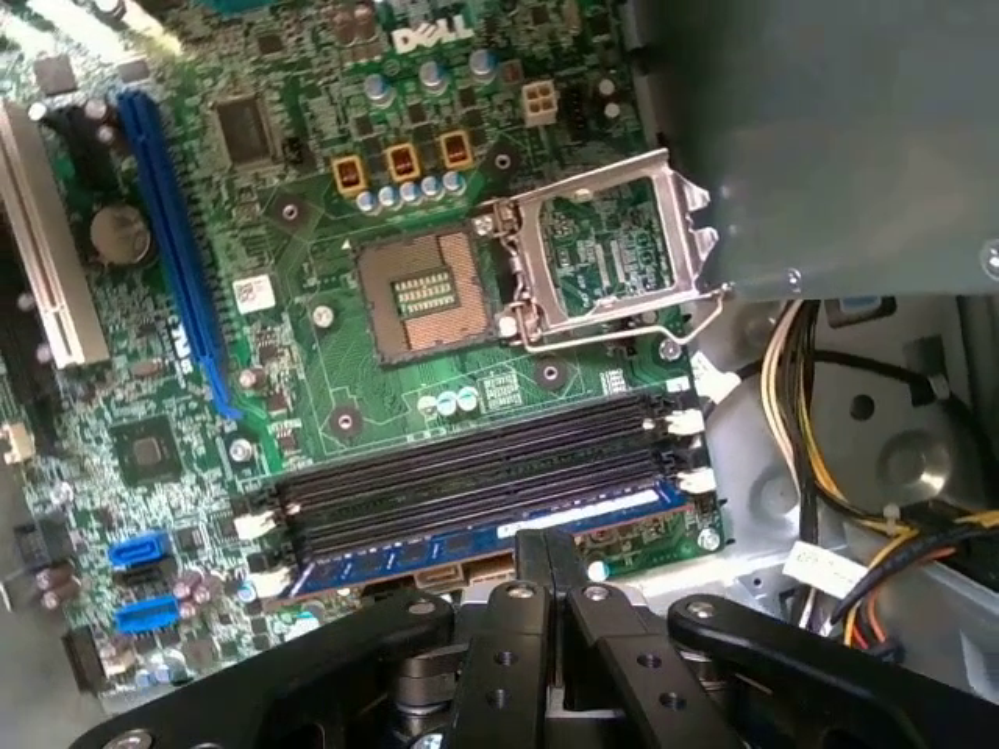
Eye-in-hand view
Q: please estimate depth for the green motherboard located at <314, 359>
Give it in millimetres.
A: 218mm.
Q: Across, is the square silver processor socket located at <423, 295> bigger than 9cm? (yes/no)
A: No.
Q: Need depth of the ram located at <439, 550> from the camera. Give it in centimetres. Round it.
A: 21cm.
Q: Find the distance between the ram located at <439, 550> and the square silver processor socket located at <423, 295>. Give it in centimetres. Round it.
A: 9cm.
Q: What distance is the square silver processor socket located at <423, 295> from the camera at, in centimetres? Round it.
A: 22cm.
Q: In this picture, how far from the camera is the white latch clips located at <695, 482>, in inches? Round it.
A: 8in.
